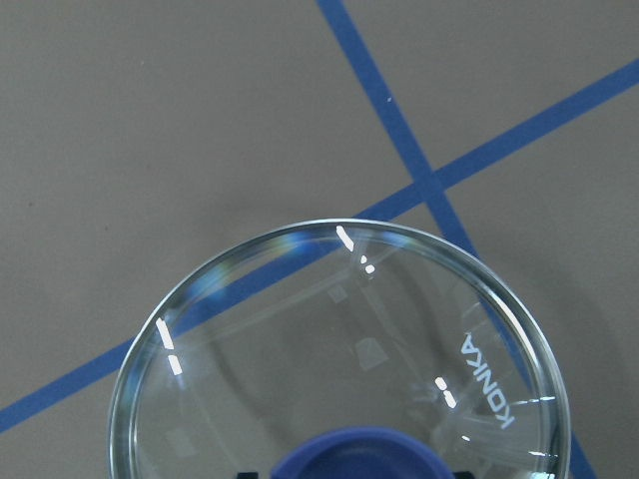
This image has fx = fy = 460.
Distance (the surface at <391, 107>, the surface at <53, 297>) - 18.5 centimetres
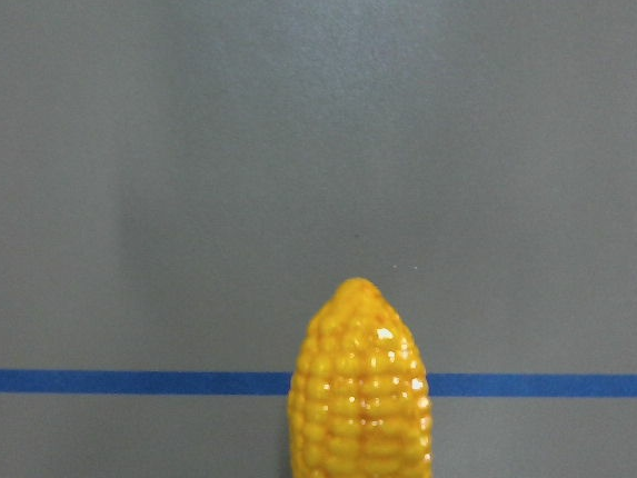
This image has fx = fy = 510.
Distance (the surface at <347, 218>, the surface at <369, 113>) - 4.5 centimetres
